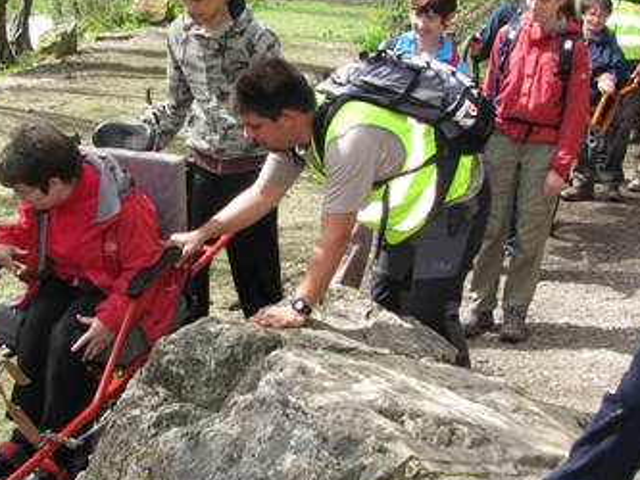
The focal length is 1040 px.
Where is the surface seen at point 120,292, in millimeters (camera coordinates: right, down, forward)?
(-825, 219, 4270)

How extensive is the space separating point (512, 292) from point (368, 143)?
7.79 ft

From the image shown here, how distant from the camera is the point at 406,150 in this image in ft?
13.4

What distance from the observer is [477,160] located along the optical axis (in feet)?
14.8

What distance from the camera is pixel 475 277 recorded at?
240 inches

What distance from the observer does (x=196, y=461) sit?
3251mm

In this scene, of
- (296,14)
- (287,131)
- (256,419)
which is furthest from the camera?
(296,14)

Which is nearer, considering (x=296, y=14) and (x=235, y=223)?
(x=235, y=223)

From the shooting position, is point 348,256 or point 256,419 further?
point 348,256

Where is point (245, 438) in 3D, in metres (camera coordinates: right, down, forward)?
(-0.24, 0.63, 3.24)

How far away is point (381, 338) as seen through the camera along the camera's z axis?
429 centimetres

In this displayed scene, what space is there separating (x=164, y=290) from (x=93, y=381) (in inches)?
19.2

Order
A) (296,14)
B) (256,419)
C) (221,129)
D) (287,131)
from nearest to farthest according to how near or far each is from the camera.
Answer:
(256,419)
(287,131)
(221,129)
(296,14)

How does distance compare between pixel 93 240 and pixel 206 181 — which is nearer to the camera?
pixel 93 240

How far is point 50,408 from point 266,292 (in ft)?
4.63

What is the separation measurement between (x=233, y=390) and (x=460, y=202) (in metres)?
1.29

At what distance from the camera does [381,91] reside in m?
4.03

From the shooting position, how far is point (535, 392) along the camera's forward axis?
531 centimetres

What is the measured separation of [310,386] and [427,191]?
111 centimetres

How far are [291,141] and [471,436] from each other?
53.6 inches

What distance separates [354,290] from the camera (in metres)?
4.66

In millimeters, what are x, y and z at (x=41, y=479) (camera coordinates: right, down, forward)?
(-1165, 1001, 4310)

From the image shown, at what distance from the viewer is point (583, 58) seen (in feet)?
18.5
